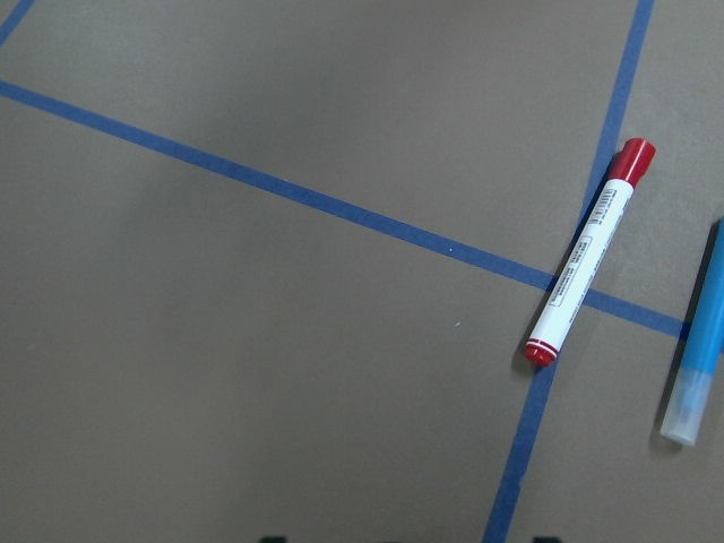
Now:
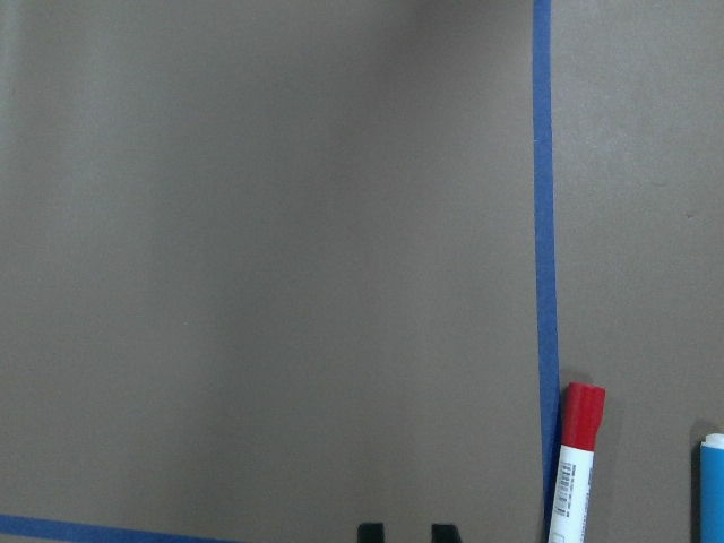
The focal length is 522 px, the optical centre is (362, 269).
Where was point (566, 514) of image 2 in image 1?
[598, 222]
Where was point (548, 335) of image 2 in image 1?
[616, 110]
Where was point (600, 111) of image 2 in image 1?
out of view
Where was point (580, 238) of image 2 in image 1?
[662, 52]
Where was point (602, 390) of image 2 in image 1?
[653, 148]
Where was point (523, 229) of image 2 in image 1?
[617, 33]
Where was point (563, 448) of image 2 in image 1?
[609, 181]
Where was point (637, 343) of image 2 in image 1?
[688, 135]
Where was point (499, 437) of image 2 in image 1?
[553, 169]
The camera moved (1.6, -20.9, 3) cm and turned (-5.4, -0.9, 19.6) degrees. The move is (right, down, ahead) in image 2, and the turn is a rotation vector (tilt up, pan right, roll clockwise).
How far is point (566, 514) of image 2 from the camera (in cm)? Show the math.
Same point in image 1: (598, 222)
Lens distortion: small
Corrected for the turn = (598, 222) rotated by (5.4, 0.9, -19.6) degrees = (574, 92)
Disparity in y = 92 - 514 = -422 px
Pixels from centre = 92 - 269 = -177 px
Depth = (focal length · move down - pixels from centre · move ahead) / disparity = (522 · (-20.9) - (-177) · 3) / (-422) = (-10909.8 - (-531)) / (-422) = -10378.8 / (-422) = 24.6 cm
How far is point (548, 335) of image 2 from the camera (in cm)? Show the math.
Same point in image 1: (616, 110)
Lens distortion: small
Corrected for the turn = (616, 110) rotated by (5.4, 0.9, -19.6) degrees = (557, -29)
Disparity in y = -29 - 335 = -364 px
Pixels from centre = -29 - 269 = -298 px
Depth = (focal length · move down - pixels from centre · move ahead) / disparity = (522 · (-20.9) - (-298) · 3) / (-364) = (-10909.8 - (-894)) / (-364) = -10015.8 / (-364) = 27.5 cm
